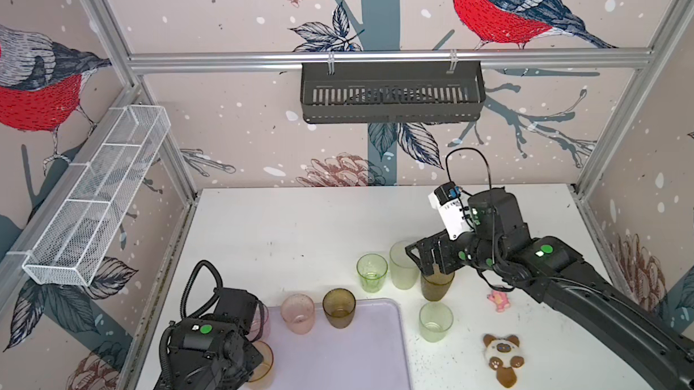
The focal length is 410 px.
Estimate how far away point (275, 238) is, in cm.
112.7
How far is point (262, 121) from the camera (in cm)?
108.9
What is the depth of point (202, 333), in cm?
55.8
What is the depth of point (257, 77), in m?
1.005
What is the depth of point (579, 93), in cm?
104.2
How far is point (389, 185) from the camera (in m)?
1.263
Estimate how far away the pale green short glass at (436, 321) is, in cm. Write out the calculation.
True size ≈ 9.4 cm
Edges: (436, 300), (436, 342)
Size in pixels = 342 - 300 = 42 px
Distance from the camera = focal length · true size / size in pixels = 410 · 9.4 / 42 = 91.8 cm
